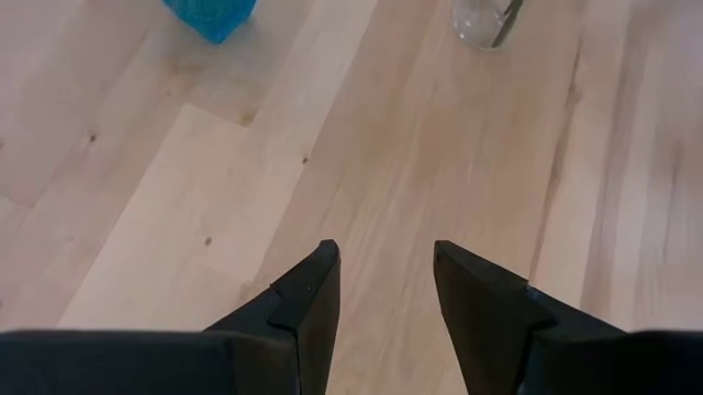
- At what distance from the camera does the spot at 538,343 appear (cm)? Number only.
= 5.5
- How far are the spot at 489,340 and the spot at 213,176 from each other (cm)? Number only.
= 21.7
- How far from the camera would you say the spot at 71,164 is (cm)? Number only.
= 22.8
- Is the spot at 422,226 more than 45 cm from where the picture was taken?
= No.
